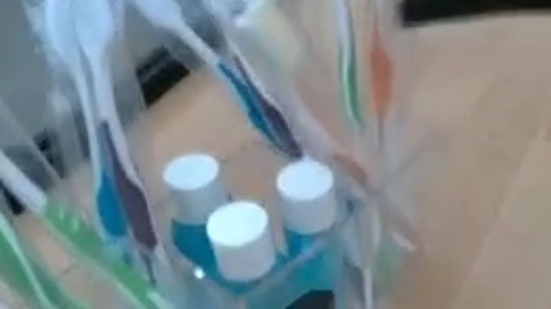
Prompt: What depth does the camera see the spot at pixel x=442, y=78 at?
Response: It's about 47.4 centimetres away.

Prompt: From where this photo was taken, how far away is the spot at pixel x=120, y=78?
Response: Depth: 24.1 centimetres.

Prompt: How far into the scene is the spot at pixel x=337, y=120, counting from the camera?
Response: The depth is 29.0 centimetres.

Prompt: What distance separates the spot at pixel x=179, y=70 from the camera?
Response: Estimated at 51.1 centimetres.

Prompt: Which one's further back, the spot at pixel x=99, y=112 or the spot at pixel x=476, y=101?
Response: It's the spot at pixel x=476, y=101.

